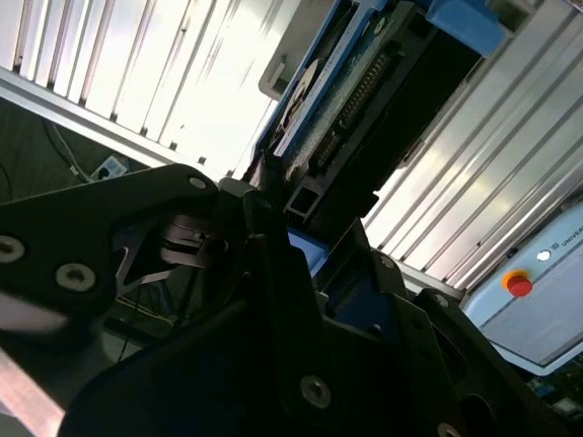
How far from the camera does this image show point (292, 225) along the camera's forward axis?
12.5 cm

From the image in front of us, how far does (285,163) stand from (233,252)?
48mm

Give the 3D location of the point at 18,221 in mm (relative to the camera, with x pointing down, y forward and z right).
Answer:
(1, 71, -49)

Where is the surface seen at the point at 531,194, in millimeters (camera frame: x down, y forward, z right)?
(-32, 541, 319)

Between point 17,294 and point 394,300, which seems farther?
point 394,300

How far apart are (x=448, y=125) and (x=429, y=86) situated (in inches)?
16.85

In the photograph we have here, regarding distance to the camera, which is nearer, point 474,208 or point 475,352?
point 475,352

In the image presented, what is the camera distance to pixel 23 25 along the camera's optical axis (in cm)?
44.1

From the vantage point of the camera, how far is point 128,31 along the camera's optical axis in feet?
1.451

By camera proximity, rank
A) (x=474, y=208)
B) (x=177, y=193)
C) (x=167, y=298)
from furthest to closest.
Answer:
1. (x=167, y=298)
2. (x=474, y=208)
3. (x=177, y=193)

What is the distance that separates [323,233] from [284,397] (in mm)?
66

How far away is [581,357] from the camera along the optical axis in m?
1.752

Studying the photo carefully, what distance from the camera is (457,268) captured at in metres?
0.607

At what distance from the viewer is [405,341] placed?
8.7 cm

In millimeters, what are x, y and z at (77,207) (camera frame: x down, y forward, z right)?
(-2, 81, -44)

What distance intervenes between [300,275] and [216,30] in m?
0.422

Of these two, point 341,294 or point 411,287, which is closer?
point 341,294

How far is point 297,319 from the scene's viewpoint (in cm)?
7.8

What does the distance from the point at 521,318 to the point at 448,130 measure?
1.040 ft

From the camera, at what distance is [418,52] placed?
0.101 m

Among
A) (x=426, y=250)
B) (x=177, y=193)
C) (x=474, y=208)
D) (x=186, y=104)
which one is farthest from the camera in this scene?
(x=426, y=250)

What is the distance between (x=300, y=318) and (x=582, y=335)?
72.8 centimetres

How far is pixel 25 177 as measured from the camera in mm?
1445
